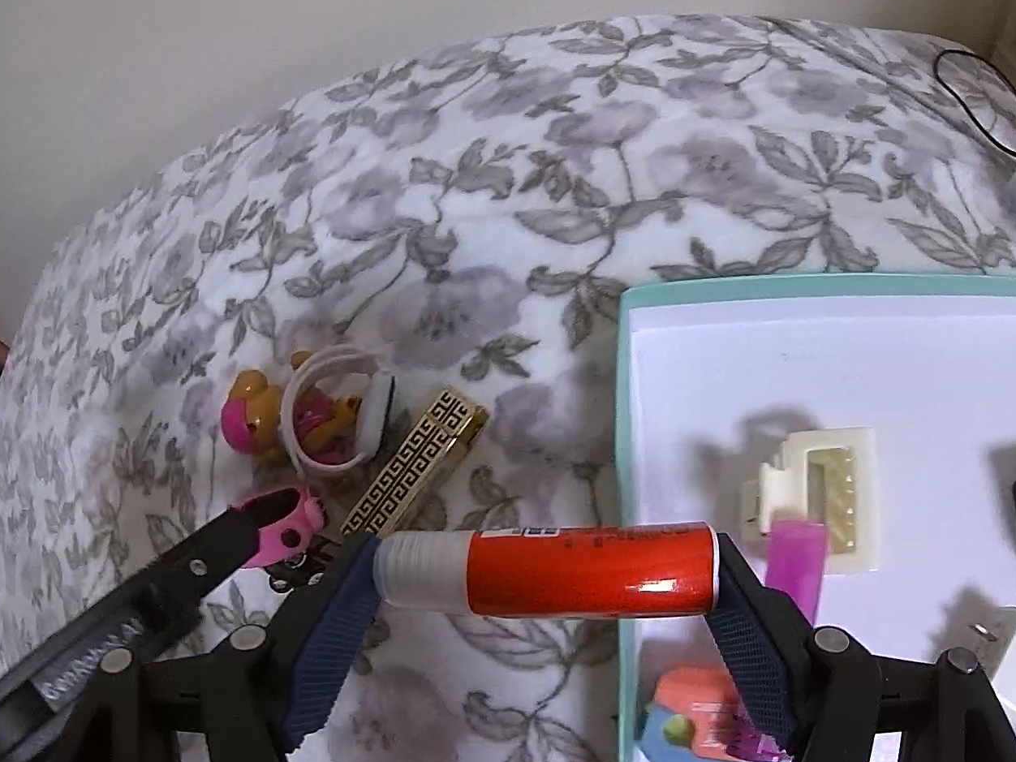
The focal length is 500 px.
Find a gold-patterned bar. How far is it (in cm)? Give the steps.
Location: (441, 437)
Edges: (391, 457), (433, 488)
Span in the image = √((433 − 391)² + (488 − 457)²) = 52 px
True span ≈ 2.2 cm
Distance from the camera = focal length × true span / span in the image = 500 × 2.2 / 52 = 21.2 cm
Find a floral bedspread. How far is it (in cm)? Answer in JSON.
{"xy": [459, 213], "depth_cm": 26.3}
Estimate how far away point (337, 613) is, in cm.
8.5
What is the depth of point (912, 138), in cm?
22.0
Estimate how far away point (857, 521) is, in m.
0.137
